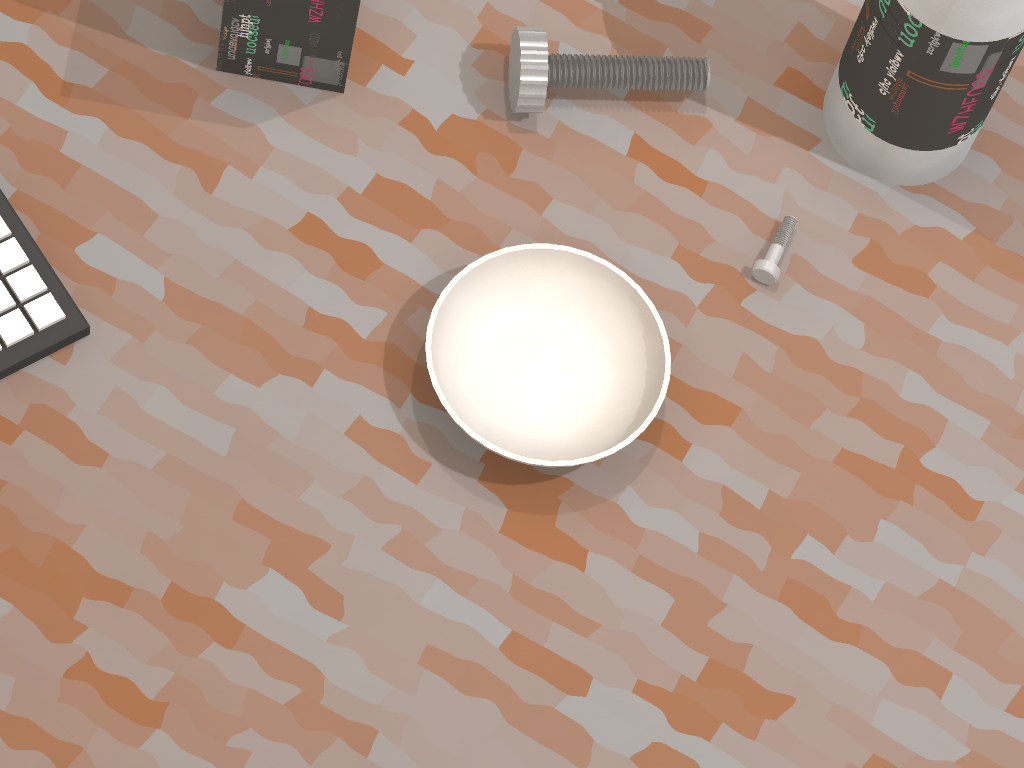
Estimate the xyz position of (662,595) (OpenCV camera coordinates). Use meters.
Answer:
(0.079, 0.111, 1.765)

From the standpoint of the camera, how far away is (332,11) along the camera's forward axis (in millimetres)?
1797

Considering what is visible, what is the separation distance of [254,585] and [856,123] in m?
0.43

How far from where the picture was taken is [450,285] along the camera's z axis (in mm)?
1792

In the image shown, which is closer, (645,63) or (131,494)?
(131,494)

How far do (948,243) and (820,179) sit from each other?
0.263 feet

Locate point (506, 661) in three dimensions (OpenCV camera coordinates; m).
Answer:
(-0.003, 0.143, 1.737)

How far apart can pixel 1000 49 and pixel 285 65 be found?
39.1cm

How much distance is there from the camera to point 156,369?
1.78m

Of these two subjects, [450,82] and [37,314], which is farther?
[450,82]

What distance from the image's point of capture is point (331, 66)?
6.058ft

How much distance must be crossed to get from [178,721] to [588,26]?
480mm

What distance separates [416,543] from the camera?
1.76 meters

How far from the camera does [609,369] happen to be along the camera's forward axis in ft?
5.95

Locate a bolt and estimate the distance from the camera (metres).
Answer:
[591, 71], 1.862 metres

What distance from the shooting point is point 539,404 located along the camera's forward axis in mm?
1799

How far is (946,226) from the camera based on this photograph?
188.7 centimetres
